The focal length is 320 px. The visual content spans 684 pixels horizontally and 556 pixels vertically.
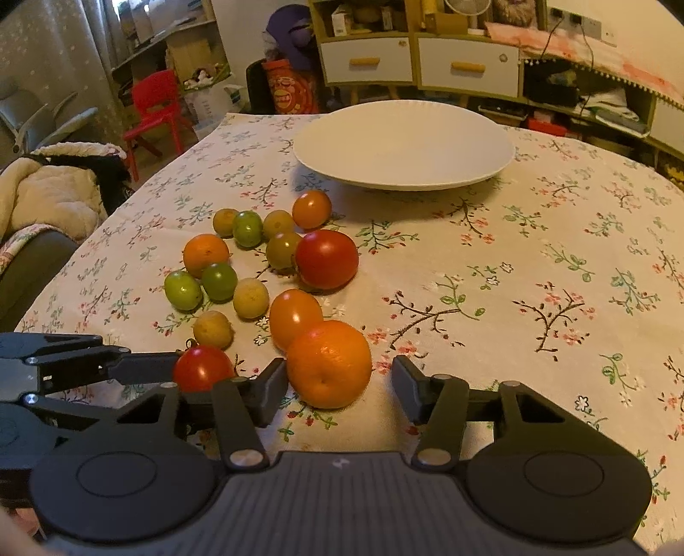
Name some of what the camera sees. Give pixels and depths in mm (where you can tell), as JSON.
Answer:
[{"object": "oval orange tomato", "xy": [295, 319], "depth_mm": 170}, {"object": "larger red tomato", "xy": [327, 259], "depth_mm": 192}, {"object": "white plate", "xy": [402, 182]}]

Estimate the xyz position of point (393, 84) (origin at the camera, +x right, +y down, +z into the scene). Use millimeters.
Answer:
(202, -783, 1011)

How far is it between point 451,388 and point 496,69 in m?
1.159

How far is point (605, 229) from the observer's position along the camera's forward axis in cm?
19.8

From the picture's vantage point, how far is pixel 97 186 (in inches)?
18.61

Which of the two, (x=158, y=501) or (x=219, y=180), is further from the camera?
(x=219, y=180)

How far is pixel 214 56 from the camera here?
1.407 meters

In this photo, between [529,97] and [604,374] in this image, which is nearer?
[604,374]

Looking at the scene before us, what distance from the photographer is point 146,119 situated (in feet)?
4.172

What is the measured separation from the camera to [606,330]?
0.143m

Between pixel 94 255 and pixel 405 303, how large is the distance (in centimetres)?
37.2

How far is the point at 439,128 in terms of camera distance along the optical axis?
1.012 feet

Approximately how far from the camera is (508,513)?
0.037 m

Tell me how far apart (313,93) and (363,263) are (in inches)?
54.46

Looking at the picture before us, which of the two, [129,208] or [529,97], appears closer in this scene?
[129,208]

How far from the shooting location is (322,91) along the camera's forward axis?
1259 millimetres

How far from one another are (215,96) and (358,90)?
0.757 m

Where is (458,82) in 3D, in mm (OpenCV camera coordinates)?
(420, -741, 891)
